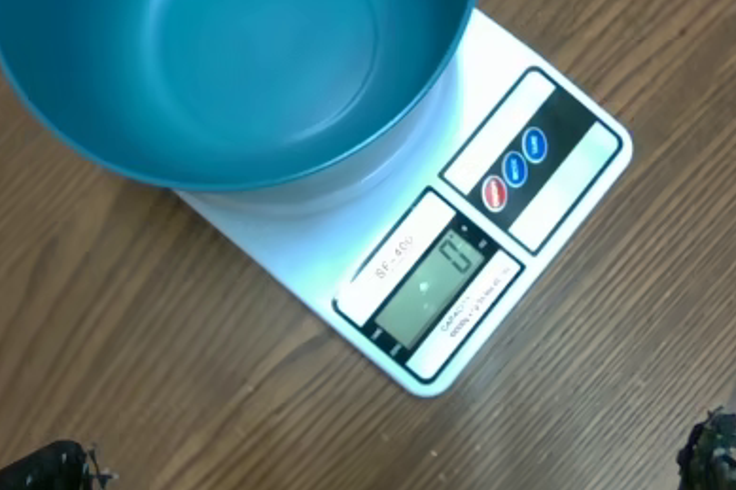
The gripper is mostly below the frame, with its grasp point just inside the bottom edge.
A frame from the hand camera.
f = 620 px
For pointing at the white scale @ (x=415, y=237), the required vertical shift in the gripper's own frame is down.
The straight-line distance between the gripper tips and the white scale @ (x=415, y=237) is 17.7 centimeters.
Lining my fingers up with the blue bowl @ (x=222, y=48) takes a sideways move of 7.3 centimeters to the left.
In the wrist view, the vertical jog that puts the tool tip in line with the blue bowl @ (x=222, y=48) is 3.9 centimeters up.
